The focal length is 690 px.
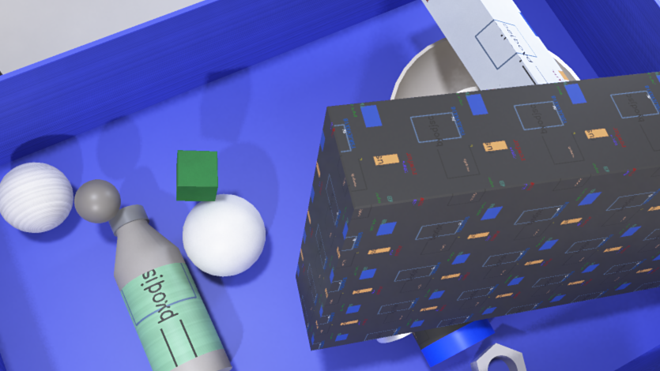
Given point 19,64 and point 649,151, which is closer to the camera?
point 649,151

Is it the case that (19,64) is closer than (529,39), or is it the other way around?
(529,39)

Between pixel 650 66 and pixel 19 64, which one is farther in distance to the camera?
pixel 19 64

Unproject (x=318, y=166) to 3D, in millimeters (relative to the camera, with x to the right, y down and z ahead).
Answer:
(-6, -10, 365)

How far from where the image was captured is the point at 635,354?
580 mm

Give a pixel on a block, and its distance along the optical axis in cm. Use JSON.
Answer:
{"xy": [197, 175], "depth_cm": 51.5}

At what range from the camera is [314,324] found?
44.2 centimetres

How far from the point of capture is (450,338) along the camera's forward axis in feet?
1.702

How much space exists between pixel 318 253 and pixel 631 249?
0.202 meters

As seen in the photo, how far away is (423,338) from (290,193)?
0.569 feet

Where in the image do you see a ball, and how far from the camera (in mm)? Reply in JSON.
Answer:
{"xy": [35, 197], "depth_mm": 539}

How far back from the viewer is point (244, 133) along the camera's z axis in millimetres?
628

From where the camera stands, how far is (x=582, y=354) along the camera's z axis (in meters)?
0.577

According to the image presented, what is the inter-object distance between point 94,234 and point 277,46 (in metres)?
0.236

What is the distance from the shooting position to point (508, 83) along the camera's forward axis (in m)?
0.527

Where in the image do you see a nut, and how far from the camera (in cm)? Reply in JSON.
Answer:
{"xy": [507, 357], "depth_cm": 55.4}

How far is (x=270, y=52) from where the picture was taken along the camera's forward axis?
648mm

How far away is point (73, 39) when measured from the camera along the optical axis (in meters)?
0.655

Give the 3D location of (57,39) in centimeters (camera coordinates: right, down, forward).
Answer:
(-25.8, -13.9, 65.4)

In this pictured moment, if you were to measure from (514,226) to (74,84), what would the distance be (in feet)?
1.211
